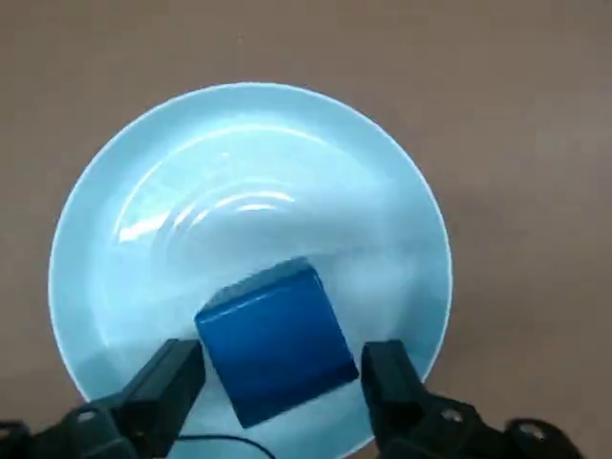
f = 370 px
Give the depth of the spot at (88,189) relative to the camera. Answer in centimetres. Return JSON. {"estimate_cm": 16.7}
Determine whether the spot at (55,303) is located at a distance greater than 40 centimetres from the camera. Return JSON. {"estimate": false}
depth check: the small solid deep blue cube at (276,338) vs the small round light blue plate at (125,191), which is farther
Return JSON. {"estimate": "small round light blue plate"}
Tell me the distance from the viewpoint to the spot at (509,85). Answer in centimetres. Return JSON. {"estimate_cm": 20.4}
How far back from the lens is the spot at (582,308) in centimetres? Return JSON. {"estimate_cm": 21.2}
